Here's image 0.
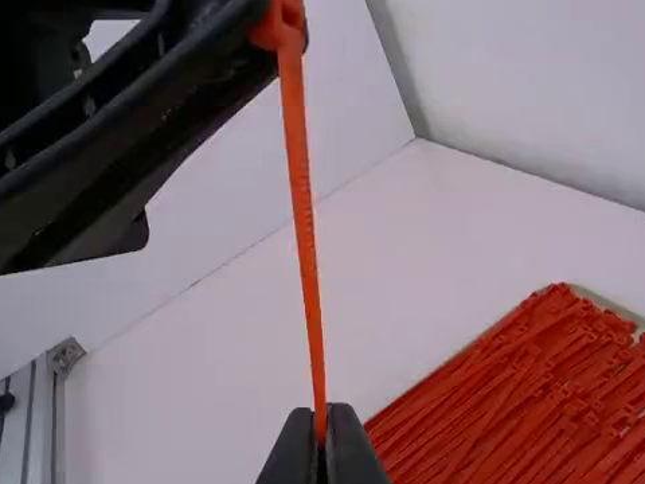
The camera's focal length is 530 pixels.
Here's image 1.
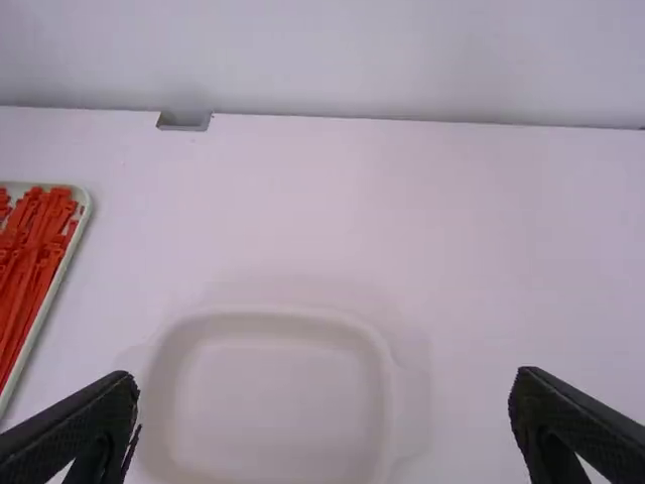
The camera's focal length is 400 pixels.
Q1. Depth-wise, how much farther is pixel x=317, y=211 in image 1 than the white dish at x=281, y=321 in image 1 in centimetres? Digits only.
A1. 8.7

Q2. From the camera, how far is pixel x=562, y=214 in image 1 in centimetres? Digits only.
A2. 40.5

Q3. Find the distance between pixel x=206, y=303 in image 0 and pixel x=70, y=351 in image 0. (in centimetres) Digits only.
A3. 21.0

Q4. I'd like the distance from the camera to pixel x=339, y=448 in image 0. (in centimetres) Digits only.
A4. 7.4

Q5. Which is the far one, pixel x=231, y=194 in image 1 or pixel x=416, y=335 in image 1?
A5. pixel x=231, y=194 in image 1

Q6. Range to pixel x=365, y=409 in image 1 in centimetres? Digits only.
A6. 30.9

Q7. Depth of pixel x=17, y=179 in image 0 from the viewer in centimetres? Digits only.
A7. 7.6

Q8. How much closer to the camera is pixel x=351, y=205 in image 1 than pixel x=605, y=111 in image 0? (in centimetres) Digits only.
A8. 12.8

